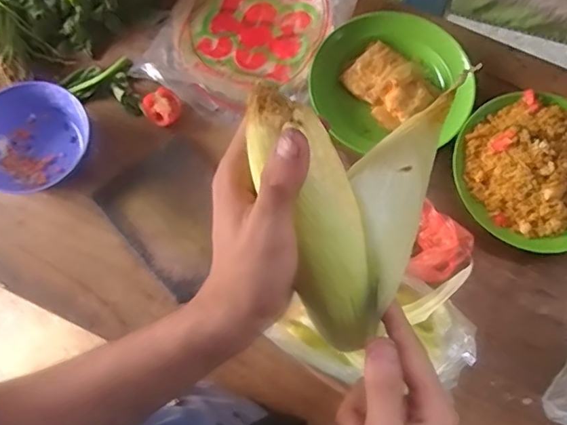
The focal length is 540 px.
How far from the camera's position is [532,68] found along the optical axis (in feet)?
2.537

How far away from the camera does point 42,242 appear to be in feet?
2.329

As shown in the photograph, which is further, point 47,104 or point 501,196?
point 47,104

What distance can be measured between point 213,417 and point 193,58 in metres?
0.500

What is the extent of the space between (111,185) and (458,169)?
44.5 cm

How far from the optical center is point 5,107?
2.423 ft

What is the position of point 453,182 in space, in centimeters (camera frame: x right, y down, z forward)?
(22.1, -3.8, 69.1)

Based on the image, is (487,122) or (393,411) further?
(487,122)

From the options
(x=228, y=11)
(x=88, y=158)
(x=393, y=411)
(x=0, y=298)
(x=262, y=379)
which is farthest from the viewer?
(x=0, y=298)

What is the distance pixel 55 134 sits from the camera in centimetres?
75.5

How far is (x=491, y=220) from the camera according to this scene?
2.196 ft

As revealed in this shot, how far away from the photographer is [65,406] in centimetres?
32.5

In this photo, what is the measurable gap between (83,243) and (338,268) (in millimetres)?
480

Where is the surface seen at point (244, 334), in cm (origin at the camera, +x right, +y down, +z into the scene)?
(-2.1, 6.9, 30.6)

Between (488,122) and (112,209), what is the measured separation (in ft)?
1.635

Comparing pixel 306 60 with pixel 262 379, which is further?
pixel 306 60

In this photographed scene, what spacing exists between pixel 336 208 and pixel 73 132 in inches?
22.35

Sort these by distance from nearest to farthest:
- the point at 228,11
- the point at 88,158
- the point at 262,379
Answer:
1. the point at 262,379
2. the point at 88,158
3. the point at 228,11

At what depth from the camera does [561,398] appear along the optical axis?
449mm

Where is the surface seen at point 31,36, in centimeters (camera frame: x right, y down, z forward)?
(-33.6, -23.4, 78.6)

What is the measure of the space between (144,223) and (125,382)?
0.390m

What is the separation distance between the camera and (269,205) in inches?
10.47

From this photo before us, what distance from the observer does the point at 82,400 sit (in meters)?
0.324
